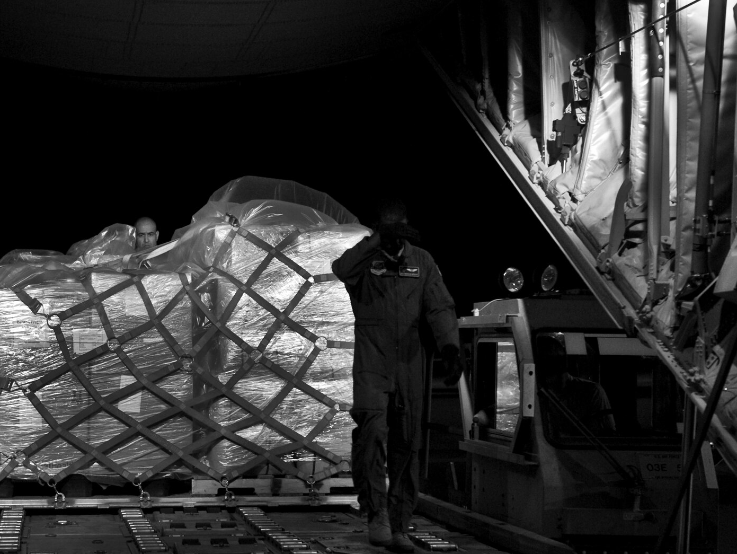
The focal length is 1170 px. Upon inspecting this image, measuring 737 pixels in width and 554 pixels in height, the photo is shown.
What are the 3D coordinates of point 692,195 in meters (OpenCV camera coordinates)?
(1.37, -0.34, 4.99)

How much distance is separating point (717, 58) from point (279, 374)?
11.5 feet

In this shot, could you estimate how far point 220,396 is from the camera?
286 inches

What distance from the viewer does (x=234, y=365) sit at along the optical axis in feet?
24.1

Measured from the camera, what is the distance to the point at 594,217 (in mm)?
5855

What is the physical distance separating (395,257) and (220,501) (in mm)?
2240

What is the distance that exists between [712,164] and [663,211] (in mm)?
440

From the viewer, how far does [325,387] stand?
7.47 m

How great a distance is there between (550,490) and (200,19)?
12.7 ft

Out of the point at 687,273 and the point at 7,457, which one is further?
the point at 7,457

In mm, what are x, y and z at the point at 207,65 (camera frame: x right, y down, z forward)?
(-1258, -1657, 9090)

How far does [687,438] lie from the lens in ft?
16.2

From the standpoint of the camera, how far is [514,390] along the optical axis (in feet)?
23.1

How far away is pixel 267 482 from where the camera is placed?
7.40 meters

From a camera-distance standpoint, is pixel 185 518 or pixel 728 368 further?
pixel 185 518

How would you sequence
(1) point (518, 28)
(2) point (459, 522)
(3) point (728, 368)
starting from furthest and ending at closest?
1. (1) point (518, 28)
2. (2) point (459, 522)
3. (3) point (728, 368)

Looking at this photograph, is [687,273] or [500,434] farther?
[500,434]

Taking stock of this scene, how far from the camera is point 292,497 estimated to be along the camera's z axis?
731 cm

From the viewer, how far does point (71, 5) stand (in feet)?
24.4

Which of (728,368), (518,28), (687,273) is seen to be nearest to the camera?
(728,368)

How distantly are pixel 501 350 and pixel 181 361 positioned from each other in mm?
1977

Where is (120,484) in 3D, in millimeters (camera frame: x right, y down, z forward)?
(-1540, 1287, 7188)

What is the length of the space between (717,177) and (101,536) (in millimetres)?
3436
